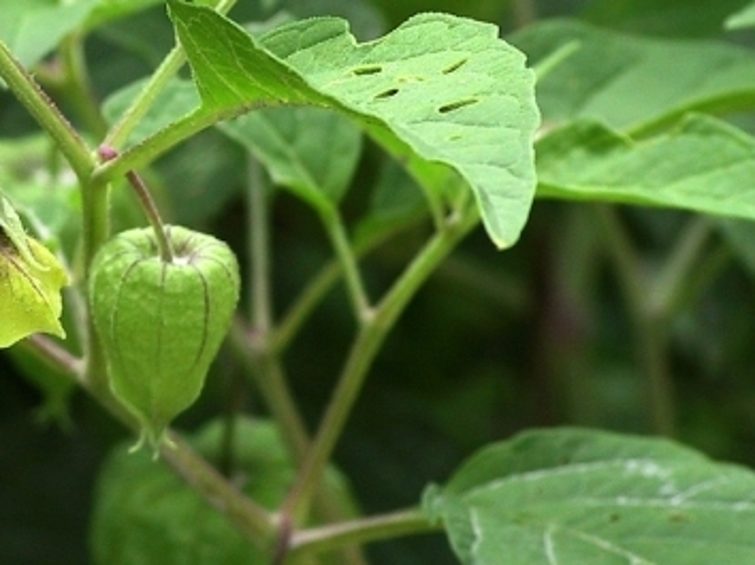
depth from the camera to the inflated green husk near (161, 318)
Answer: 0.236 meters
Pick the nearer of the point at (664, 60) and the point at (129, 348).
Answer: the point at (129, 348)
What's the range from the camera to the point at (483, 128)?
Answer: 0.211 meters
